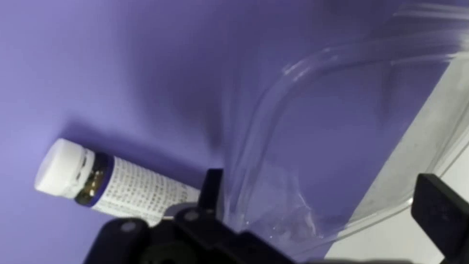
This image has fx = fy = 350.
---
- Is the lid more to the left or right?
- left
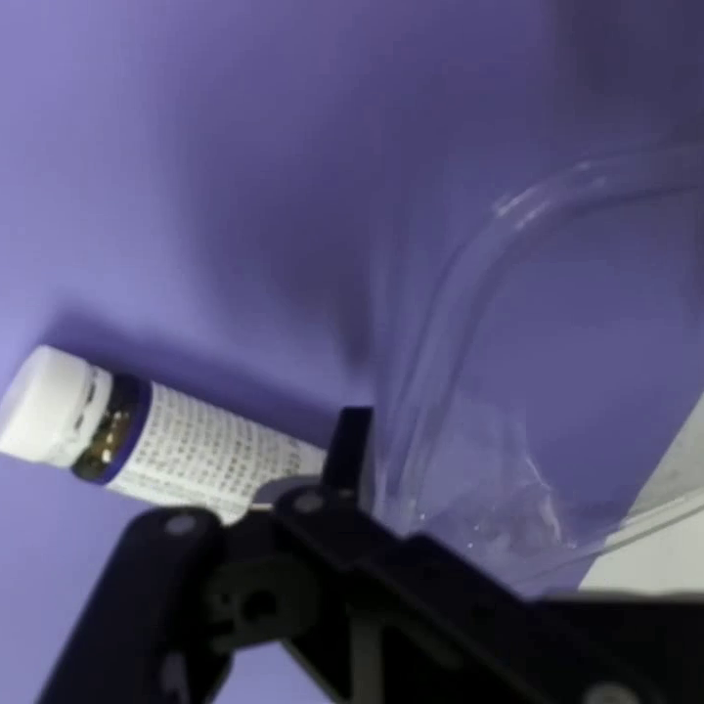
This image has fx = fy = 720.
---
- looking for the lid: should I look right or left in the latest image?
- left
